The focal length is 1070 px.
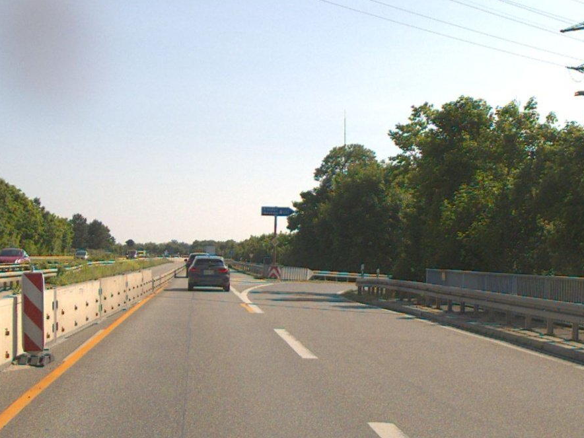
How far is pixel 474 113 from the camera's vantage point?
43.3m

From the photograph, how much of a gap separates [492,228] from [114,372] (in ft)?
84.6

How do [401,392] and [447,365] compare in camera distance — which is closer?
[401,392]

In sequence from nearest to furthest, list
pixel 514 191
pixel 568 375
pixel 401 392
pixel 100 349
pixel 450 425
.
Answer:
pixel 450 425
pixel 401 392
pixel 568 375
pixel 100 349
pixel 514 191

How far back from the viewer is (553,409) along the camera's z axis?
10770 mm

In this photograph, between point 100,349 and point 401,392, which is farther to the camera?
point 100,349

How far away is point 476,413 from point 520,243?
2924cm

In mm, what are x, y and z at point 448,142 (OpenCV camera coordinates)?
(6150, -2890, 42731)

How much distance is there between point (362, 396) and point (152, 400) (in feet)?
7.56

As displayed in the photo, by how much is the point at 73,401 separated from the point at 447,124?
112 feet

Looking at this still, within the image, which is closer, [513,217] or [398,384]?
[398,384]

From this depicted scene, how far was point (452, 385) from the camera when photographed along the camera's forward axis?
1268cm

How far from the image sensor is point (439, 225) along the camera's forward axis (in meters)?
42.6

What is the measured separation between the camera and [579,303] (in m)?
18.0

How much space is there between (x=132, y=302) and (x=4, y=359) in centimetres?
1681

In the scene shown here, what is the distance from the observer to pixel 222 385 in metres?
12.3

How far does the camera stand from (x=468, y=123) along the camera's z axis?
4355 cm

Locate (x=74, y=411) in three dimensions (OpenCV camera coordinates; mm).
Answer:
(-2077, 1747, 10047)

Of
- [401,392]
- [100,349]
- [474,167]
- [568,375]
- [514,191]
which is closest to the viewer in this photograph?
[401,392]

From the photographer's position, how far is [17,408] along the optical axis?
1015cm

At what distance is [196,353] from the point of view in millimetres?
15879

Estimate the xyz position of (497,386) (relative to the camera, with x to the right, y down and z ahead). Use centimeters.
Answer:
(242, 188, 1269)

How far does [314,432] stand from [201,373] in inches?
177
